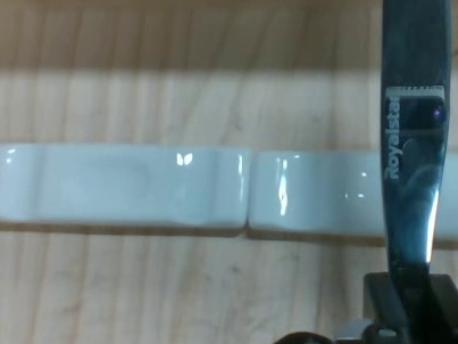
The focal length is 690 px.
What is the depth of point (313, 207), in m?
0.265
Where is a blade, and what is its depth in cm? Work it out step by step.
Position in the image: (416, 25)
Endpoints: (381, 98), (448, 98)
Size in the image = 448 − 381 = 67 px
Actual size ≈ 1.7 cm
Depth = focal length × actual size ÷ size in the image = 690 × 1.7 ÷ 67 = 17.5 cm
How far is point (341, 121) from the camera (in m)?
0.282
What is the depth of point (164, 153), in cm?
27.8
